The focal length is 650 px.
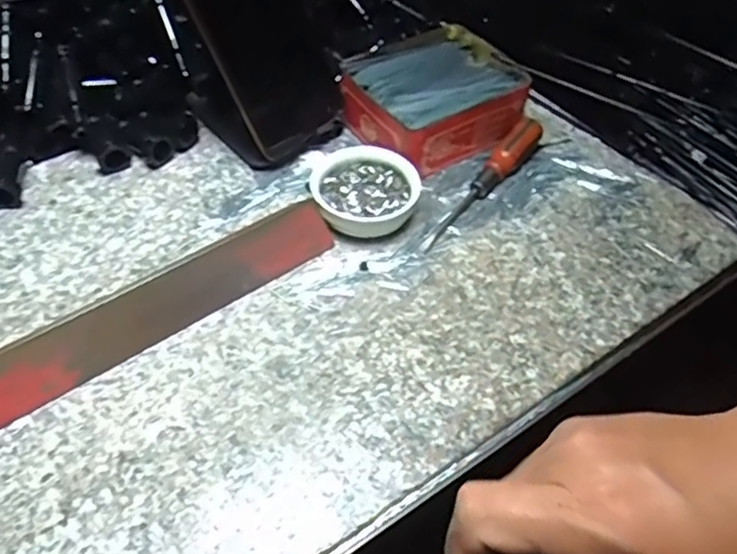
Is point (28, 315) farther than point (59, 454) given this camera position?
Yes

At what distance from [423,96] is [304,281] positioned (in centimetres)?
17.6

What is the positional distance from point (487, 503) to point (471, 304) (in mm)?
218

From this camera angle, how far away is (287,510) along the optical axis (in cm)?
32.5

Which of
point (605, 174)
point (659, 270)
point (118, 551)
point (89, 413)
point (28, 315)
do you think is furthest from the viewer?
point (605, 174)

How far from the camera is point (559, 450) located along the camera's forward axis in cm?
21.4

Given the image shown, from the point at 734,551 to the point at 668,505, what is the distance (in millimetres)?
21

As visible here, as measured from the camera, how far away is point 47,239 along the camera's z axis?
43.9 cm

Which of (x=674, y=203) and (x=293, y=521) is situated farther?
(x=674, y=203)

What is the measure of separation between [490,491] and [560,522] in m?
0.024

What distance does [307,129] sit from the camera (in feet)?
1.611

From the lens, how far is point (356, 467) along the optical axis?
0.342m

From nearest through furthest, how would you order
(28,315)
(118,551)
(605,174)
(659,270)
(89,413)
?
(118,551), (89,413), (28,315), (659,270), (605,174)

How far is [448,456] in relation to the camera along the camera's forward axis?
1.148 feet

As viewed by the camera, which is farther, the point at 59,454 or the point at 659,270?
the point at 659,270

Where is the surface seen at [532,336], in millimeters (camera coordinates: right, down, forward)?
(101, 37, 401)

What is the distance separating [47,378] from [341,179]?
0.229m

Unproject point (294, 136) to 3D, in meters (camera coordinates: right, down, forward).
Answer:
(-0.055, -0.104, 0.483)

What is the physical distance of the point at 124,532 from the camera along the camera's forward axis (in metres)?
0.317

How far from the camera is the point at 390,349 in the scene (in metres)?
0.391

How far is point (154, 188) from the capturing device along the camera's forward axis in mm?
474

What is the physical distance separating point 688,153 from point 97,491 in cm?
45.9

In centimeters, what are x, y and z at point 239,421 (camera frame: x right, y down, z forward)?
(-7.0, 7.9, 35.7)
